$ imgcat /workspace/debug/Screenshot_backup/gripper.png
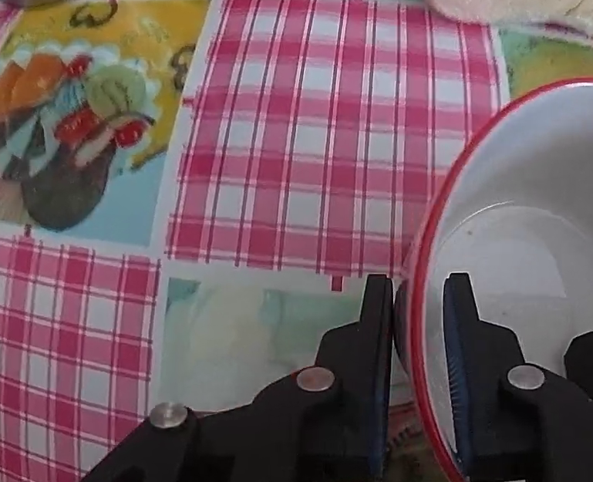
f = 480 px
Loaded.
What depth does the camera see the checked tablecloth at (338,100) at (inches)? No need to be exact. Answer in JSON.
{"value_in": 7}

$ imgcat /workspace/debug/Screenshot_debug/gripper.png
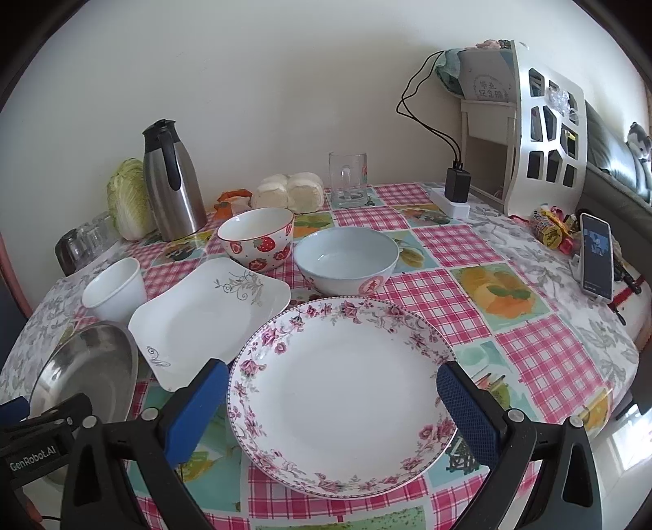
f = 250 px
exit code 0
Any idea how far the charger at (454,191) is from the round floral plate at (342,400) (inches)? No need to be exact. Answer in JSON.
{"value_in": 17}

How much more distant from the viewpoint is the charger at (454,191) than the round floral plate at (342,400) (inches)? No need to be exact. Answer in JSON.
{"value_in": 10}

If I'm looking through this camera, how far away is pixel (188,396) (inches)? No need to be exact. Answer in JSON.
{"value_in": 3}

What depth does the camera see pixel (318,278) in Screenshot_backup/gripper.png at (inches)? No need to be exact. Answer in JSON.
{"value_in": 6}

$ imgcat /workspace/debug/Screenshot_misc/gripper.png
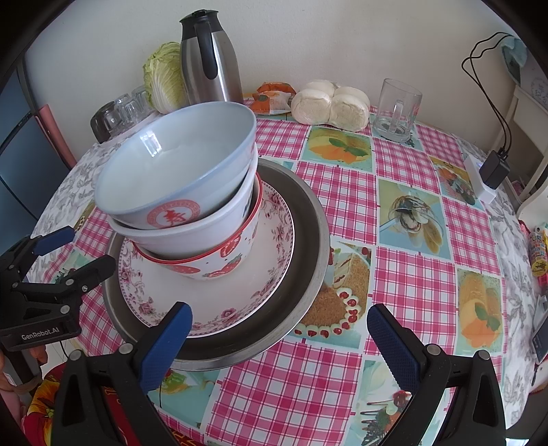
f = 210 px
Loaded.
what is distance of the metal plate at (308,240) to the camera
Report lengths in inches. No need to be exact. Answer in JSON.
{"value_in": 7}

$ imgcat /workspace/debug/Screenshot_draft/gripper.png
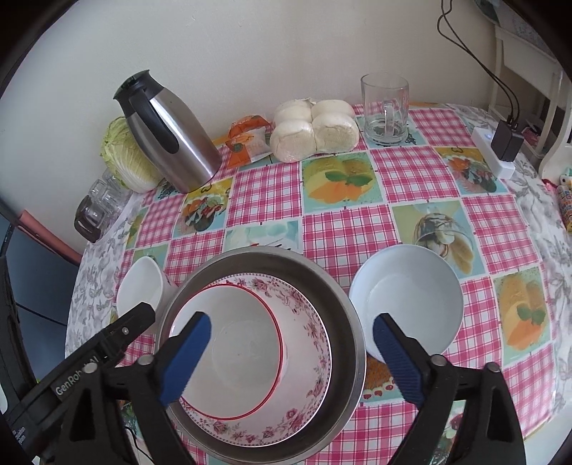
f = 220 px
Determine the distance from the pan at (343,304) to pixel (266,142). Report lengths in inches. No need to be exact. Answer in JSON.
{"value_in": 13}

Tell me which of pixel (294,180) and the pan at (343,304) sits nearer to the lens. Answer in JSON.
{"value": "pan at (343,304)"}

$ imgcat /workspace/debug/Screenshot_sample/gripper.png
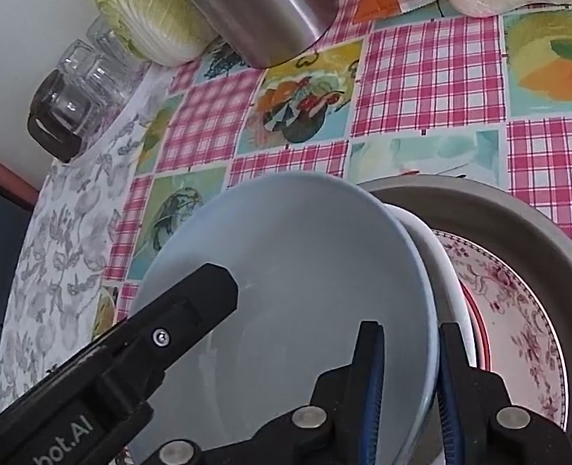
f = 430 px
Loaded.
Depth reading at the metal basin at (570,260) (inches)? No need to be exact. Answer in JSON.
{"value_in": 6}

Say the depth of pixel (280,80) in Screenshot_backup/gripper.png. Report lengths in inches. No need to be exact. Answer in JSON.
{"value_in": 7}

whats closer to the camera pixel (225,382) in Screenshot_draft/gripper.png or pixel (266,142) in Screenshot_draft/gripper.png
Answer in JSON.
{"value": "pixel (225,382) in Screenshot_draft/gripper.png"}

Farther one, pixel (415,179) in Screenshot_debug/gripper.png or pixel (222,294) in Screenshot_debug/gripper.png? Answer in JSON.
{"value": "pixel (415,179) in Screenshot_debug/gripper.png"}

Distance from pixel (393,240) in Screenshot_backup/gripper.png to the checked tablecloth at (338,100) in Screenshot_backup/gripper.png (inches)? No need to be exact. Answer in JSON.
{"value_in": 2}

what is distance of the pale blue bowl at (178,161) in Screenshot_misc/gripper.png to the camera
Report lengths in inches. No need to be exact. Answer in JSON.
{"value_in": 5}

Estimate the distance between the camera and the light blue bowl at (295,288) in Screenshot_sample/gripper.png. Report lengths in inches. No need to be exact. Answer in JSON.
{"value_in": 6}

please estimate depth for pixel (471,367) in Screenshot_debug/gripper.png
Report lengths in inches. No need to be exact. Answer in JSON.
{"value_in": 8}

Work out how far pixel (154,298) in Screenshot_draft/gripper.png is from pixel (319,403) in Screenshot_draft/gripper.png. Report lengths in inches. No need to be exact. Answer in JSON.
{"value_in": 12}

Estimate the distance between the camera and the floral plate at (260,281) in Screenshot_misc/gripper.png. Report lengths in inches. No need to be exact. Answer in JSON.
{"value_in": 7}

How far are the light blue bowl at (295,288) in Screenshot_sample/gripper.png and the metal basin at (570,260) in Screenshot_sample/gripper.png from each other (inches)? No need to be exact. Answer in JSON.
{"value_in": 5}

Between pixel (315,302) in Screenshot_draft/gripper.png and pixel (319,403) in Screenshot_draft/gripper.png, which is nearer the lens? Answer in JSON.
{"value": "pixel (319,403) in Screenshot_draft/gripper.png"}

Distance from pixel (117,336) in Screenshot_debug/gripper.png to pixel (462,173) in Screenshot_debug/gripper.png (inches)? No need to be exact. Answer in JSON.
{"value_in": 24}

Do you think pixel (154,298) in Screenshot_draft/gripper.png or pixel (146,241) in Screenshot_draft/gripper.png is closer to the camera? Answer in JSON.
{"value": "pixel (154,298) in Screenshot_draft/gripper.png"}

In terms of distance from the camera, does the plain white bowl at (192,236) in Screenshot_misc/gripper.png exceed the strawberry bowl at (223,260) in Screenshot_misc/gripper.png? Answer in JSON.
{"value": false}

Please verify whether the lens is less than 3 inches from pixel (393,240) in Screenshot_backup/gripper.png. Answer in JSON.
{"value": false}

